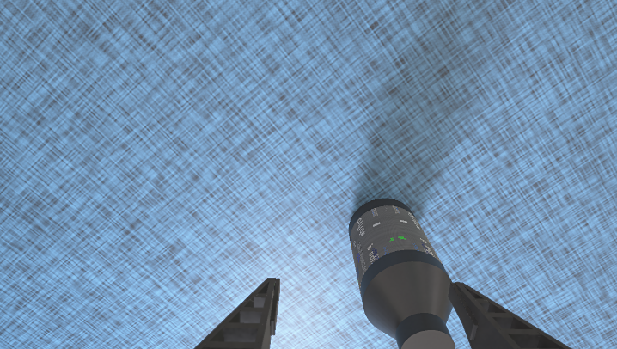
How far are point 169,339 and the bottle located at 402,283 from each other (centimeters)? 26.5 centimeters or so.
Find the real distance, not the image one, between point 184,320 and point 6,196. I need it in centimeters. Roughly 18.8 centimeters.
Tell me the distance from the viewpoint to point 167,101. I need it in centimeters. 28.9 centimeters.
how much farther is point 313,235 compared to the bottle located at 402,283
I need it in centimeters. Roughly 10.7 centimeters.
Can you measure point 313,235 to point 167,101 (centimeters)? About 16.4 centimeters apart.
How far away from the viewer does point 94,142 sit (centimeters)? It's roughly 30.1 centimeters from the lens.
